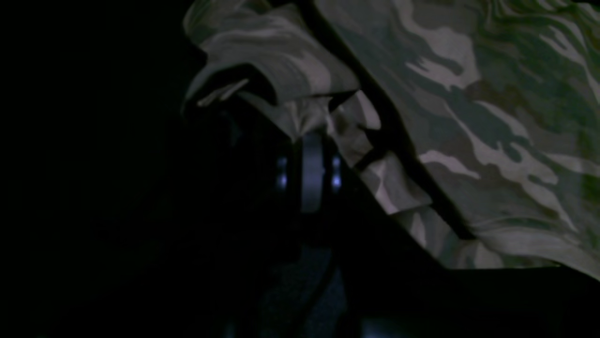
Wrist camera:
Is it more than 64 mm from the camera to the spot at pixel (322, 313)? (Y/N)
Y
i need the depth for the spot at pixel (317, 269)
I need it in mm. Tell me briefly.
159 mm or so.
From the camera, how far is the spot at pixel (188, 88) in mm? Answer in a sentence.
It's 183 mm away.
